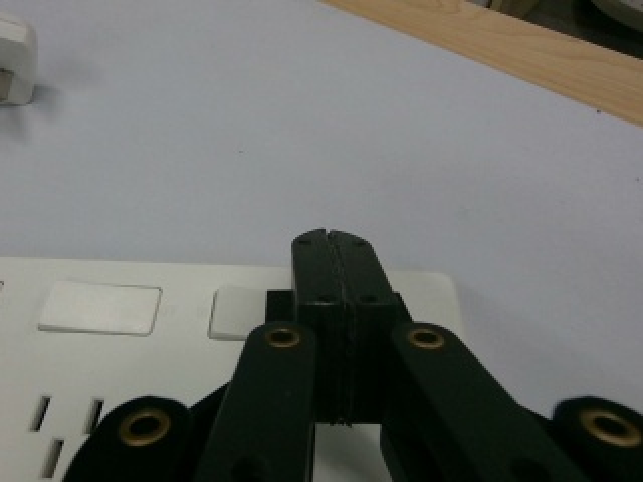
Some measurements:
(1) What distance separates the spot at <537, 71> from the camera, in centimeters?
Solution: 25.4 cm
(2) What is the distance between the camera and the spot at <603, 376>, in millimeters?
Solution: 132 mm
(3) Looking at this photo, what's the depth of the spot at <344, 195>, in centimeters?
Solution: 16.8 cm
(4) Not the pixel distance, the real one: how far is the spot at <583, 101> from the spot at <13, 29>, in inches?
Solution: 10.9 in
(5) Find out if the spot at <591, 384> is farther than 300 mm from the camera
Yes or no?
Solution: no
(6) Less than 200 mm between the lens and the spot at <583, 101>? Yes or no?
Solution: no
